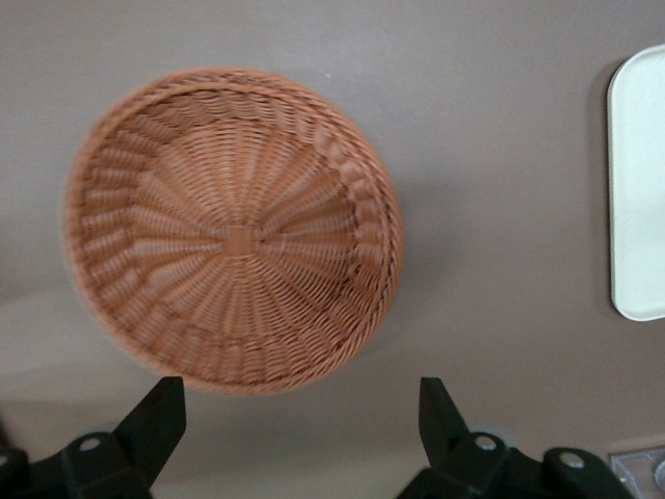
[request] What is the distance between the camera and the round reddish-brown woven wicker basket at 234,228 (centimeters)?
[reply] 38.3 cm from the camera.
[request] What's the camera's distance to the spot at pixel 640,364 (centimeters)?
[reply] I'd estimate 45.0 cm.
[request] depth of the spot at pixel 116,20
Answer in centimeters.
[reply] Estimated at 34.4 cm.
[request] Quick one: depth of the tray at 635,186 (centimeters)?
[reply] Looks like 38.9 cm.
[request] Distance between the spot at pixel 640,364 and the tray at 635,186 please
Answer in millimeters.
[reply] Best guess: 205 mm.
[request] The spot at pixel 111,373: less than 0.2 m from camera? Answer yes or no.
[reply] no
